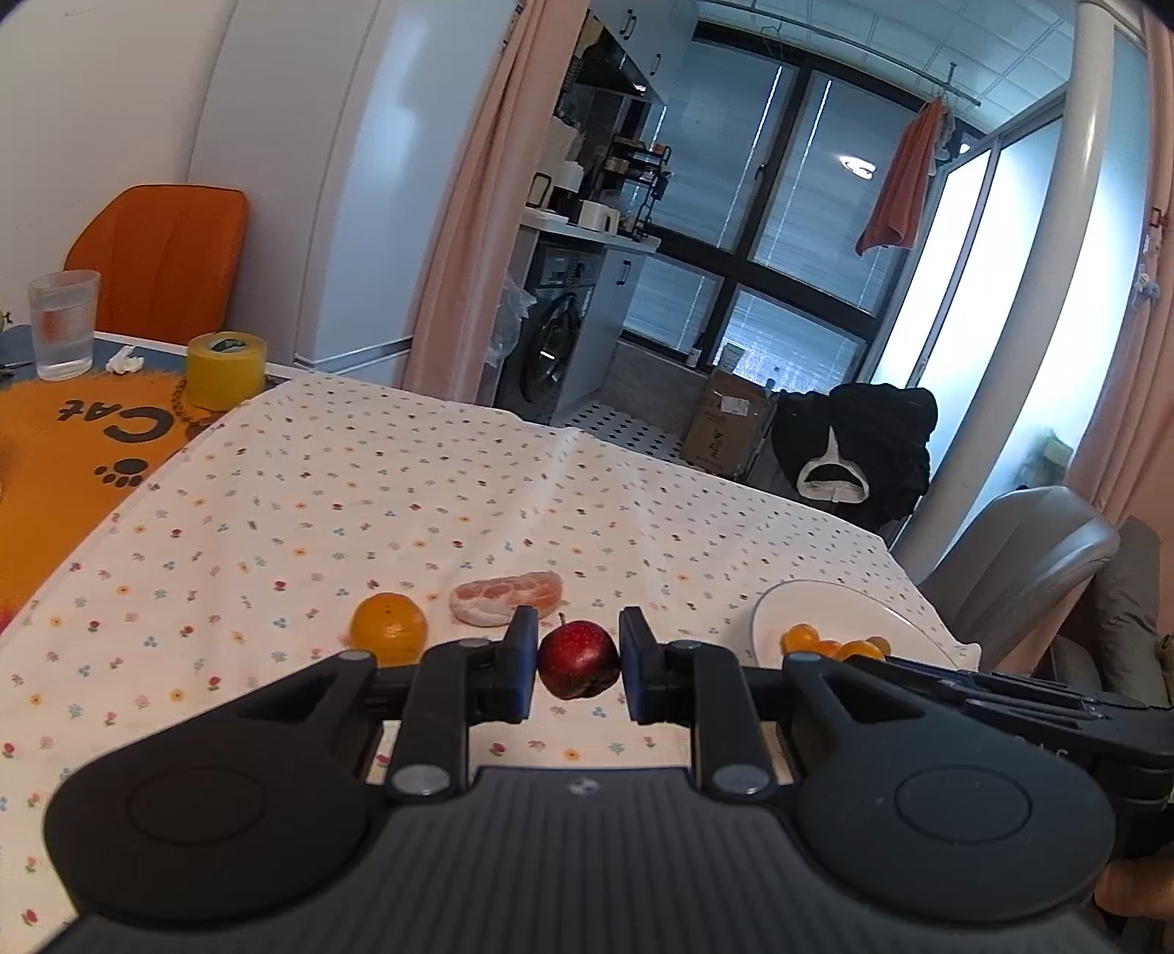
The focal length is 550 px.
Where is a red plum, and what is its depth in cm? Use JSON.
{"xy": [577, 658], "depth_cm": 13.1}
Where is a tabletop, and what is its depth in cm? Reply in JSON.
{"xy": [331, 476], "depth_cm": 37.4}
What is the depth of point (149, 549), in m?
0.244
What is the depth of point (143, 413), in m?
0.358
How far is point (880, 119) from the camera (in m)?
2.002
